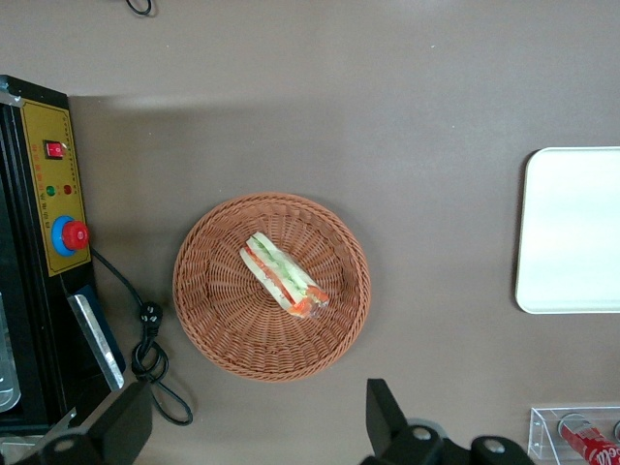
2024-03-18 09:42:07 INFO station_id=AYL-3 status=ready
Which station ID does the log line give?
AYL-3
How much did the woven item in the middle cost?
Can't tell from the photo.
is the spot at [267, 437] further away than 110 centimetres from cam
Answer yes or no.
no
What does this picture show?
A wrapped sandwich sits in a round woven basket on a grey surface, with a black and yellow machine on the left, a white tray on the right, and a red can in a clear holder at the lower right.
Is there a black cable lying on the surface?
Yes, a black cable lies on the surface.
